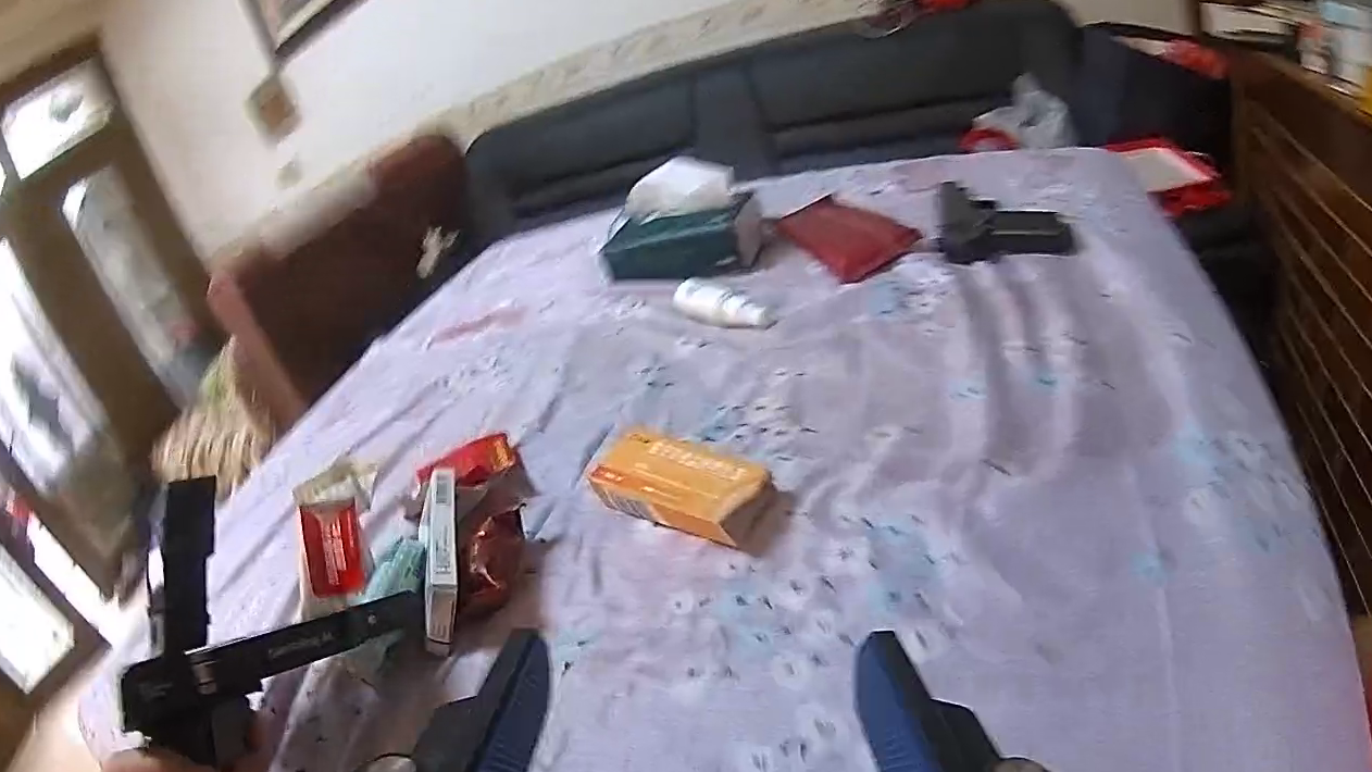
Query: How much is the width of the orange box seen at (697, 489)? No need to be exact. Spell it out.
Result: Fifty millimetres.
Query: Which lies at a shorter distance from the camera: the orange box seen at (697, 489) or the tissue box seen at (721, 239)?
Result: The orange box.
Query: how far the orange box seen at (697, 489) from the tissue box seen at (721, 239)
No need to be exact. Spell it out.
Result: Three hundred thirteen millimetres.
